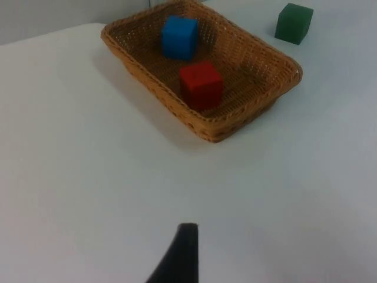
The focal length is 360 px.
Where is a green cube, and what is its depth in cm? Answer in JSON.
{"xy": [294, 22], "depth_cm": 65.0}
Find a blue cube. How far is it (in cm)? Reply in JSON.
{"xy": [179, 36], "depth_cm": 59.0}
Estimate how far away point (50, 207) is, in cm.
44.8
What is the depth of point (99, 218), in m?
0.439
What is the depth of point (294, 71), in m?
0.522
